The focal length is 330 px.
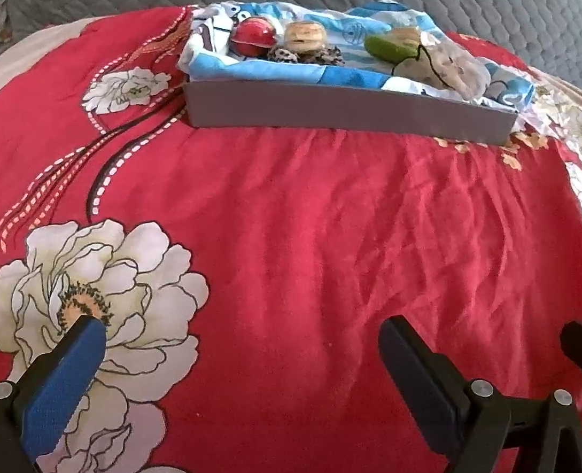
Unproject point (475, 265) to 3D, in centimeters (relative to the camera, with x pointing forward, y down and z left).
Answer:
(17.4, 1.8, -11.1)

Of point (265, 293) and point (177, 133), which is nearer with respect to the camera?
point (265, 293)

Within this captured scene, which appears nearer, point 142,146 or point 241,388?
point 241,388

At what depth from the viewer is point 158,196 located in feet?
0.627

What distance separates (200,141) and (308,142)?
0.080 metres

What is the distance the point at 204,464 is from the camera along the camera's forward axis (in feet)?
0.335

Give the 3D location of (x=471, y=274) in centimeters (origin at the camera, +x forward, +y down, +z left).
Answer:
(17.0, 2.2, -10.5)

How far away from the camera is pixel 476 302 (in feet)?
0.522

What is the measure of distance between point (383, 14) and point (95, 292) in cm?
45.3

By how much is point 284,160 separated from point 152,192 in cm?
9.1

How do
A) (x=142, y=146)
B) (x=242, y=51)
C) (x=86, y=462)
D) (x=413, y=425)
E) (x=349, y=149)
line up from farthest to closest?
(x=242, y=51)
(x=349, y=149)
(x=142, y=146)
(x=413, y=425)
(x=86, y=462)

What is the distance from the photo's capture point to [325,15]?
36.5 centimetres

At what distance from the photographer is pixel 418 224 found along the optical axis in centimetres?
19.2

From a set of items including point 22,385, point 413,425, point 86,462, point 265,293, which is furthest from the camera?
point 265,293

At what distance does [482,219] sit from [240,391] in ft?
0.601

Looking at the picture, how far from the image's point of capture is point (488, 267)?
0.570 ft

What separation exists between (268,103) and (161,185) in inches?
3.97

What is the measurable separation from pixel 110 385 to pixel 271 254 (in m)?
0.103

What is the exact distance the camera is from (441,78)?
0.234 m

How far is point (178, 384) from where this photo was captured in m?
0.123

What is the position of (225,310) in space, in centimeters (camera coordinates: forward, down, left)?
(15.0, 3.5, 3.0)

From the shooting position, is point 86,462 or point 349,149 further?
point 349,149

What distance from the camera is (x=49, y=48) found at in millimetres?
351
